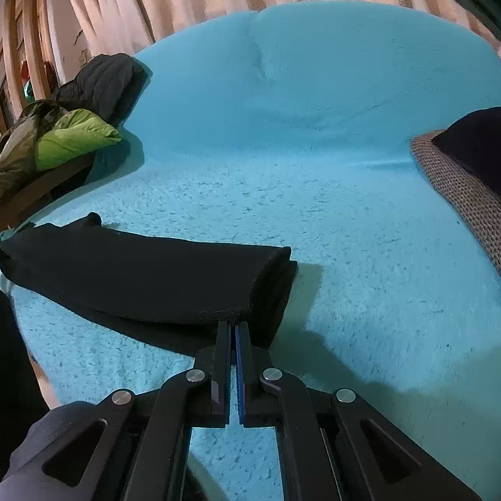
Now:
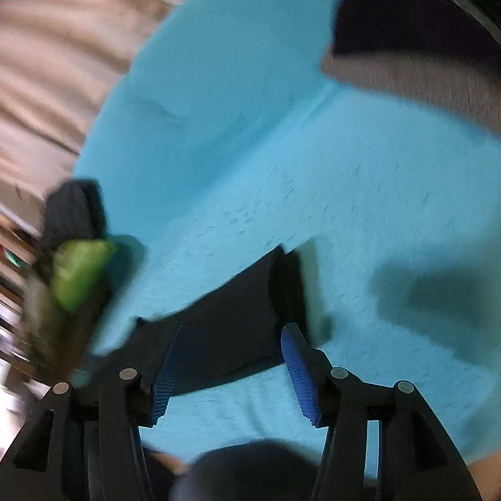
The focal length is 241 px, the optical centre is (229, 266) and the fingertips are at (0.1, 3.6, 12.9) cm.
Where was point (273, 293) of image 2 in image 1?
[258, 286]
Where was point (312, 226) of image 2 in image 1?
[324, 254]
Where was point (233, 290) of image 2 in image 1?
[212, 253]
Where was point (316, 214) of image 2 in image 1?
[333, 246]
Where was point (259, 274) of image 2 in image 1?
[251, 259]
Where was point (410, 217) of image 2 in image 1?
[417, 316]
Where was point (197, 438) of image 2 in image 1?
[78, 375]
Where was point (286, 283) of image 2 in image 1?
[275, 286]
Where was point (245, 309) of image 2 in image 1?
[217, 280]
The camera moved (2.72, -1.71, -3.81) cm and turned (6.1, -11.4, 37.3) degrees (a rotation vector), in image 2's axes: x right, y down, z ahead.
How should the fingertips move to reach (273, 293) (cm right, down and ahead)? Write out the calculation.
Same point in image 1: (258, 286)
Lens distortion: small
With the camera's turn undone = (258, 286) rotated by (-6.1, 11.4, -37.3) degrees = (321, 273)
Parallax in x = 321 - 273 = 48 px
Pixels from centre = 321 - 229 = 92 px
Depth = (focal length * move right - pixels from centre * move ahead) / parallax = (241 * 2.72 - 92 * (-3.81)) / 48 = (655.52 - (-350.52)) / 48 = 1006.04 / 48 = 21.0 cm
Right of the camera = (x - centre x) * depth / focal length = (273 - 229) * 21.0 / 241 = 3.8 cm
Down from the camera = (y - centre y) * depth / focal length = (293 - 266) * 21.0 / 241 = 2.4 cm
Offset = (right, down, depth) - fingertips = (3.8, 2.4, 21.0) - (0.1, 3.6, 12.9) = (3.7, -1.2, 8.1) cm
If I closed now, would that point be between the fingertips? no
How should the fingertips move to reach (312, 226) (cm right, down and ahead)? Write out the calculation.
Same point in image 1: (324, 254)
Lens distortion: small
With the camera's turn undone = (324, 254) rotated by (-6.1, 11.4, -37.3) degrees = (358, 202)
Parallax in x = 358 - 312 = 46 px
Pixels from centre = 358 - 229 = 129 px
Depth = (focal length * move right - pixels from centre * move ahead) / parallax = (241 * 2.72 - 129 * (-3.81)) / 46 = (655.52 - (-491.49)) / 46 = 1147.01 / 46 = 24.9 cm
Right of the camera ≈ 9.1 cm
Down from the camera ≈ -4.4 cm
Offset = (right, down, depth) - fingertips = (9.1, -4.4, 24.9) - (0.1, 3.6, 12.9) = (9.0, -8.0, 12.0) cm
If I closed now, would that point be between the fingertips? no
